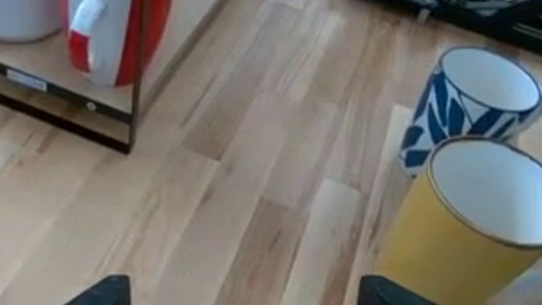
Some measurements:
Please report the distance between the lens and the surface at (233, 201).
About 48.4 cm.
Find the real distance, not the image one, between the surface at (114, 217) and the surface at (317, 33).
About 36.1 cm.
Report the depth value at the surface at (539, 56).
About 77.8 cm.
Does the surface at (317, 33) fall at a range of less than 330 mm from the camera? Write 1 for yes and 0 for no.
0
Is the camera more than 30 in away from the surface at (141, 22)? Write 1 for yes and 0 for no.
0
